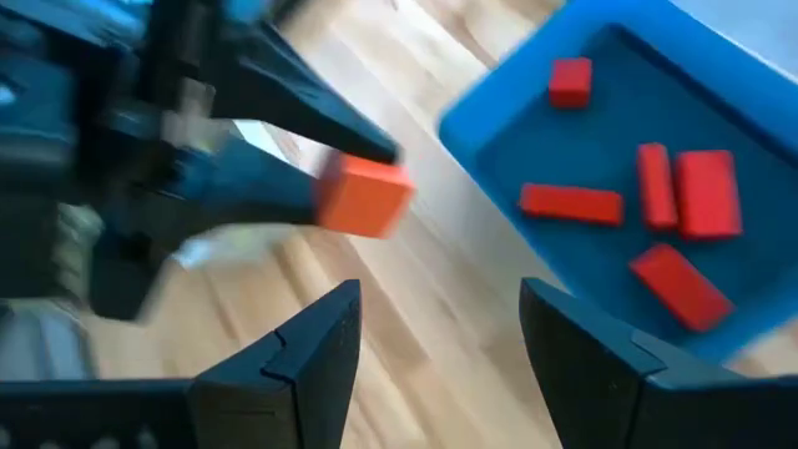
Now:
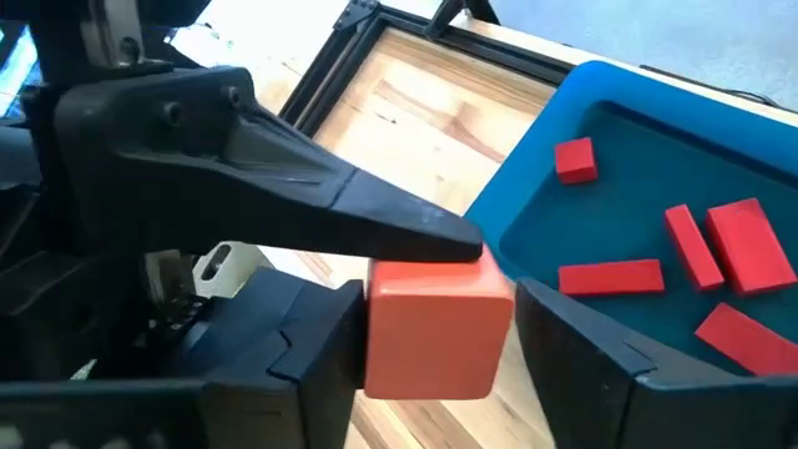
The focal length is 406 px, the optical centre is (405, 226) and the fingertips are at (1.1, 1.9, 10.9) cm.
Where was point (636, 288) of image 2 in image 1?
[591, 217]
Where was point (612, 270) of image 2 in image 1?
[575, 194]
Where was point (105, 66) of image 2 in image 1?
out of view
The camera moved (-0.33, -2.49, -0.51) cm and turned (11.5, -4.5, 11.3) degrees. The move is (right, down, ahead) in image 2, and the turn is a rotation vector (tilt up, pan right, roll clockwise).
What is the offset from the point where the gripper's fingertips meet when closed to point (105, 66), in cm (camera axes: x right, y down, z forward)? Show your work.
Same point in image 1: out of view, so can't triangulate
Depth by eye ≈ 9.2 cm
Right of the camera = (x - centre x) * depth / focal length = (105 - 405) * 9.2 / 406 = -6.8 cm
Down from the camera = (y - centre y) * depth / focal length = (66 - 226) * 9.2 / 406 = -3.6 cm
From the fingertips = (right, down, depth) - fingertips = (-6.8, -3.6, 9.2) - (1.1, 1.9, 10.9) = (-7.9, -5.5, -1.7) cm
Between the fingers? no
